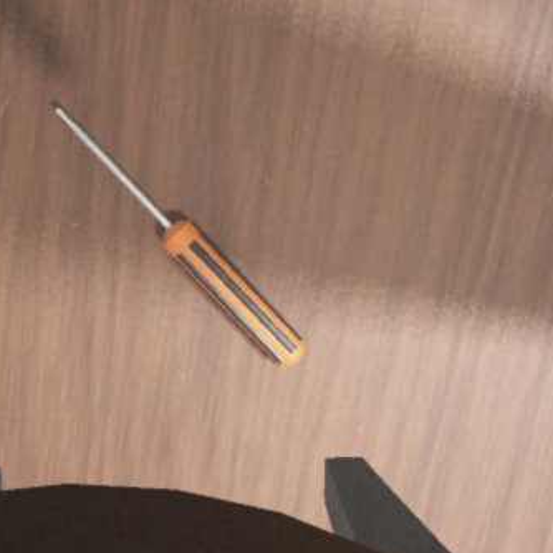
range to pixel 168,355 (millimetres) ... 364
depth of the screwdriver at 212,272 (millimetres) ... 342
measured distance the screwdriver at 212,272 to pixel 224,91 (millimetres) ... 76
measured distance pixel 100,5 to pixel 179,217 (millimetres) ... 92
